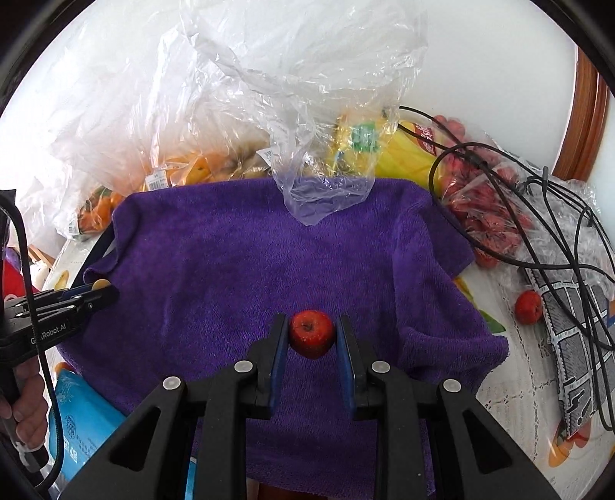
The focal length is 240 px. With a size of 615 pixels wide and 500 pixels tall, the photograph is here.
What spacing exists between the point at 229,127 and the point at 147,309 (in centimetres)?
18.0

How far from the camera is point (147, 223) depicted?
0.233 meters

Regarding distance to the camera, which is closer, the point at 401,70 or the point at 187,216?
the point at 401,70

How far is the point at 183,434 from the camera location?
4.8 cm

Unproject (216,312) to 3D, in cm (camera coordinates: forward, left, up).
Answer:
(16.1, 6.9, -3.7)

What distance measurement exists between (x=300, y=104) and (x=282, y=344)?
0.100 m

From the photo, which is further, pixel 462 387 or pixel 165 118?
pixel 165 118

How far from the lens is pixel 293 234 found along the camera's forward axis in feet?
0.650

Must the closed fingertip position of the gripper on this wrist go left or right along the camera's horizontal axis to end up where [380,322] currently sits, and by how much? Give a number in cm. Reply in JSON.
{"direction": "right", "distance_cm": 4.2}

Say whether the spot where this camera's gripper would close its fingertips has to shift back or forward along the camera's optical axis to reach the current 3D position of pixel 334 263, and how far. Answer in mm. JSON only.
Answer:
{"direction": "forward", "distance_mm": 47}

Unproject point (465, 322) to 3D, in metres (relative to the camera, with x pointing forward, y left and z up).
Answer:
(0.103, -0.081, -0.032)

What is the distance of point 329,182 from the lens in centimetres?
15.4

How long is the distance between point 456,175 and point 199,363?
25.5 cm

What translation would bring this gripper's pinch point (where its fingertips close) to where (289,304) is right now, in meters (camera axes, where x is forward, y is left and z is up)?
(0.030, 0.016, 0.007)

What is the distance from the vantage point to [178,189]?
0.709ft

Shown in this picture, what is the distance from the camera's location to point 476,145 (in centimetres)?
17.5

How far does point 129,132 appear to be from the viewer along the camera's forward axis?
16.1 centimetres

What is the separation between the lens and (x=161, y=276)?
187 mm

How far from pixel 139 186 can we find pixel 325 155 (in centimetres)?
25.9

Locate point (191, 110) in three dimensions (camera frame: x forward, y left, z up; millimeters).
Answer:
(157, 106, 133)

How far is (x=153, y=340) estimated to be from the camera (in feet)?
0.488

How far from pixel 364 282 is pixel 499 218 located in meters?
0.126

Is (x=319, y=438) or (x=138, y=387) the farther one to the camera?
(x=138, y=387)

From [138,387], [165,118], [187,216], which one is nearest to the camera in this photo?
[138,387]

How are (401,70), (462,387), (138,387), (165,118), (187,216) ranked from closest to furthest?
1. (462,387)
2. (401,70)
3. (138,387)
4. (165,118)
5. (187,216)

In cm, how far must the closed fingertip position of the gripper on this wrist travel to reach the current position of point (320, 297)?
3.3

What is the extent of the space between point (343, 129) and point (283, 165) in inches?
3.00
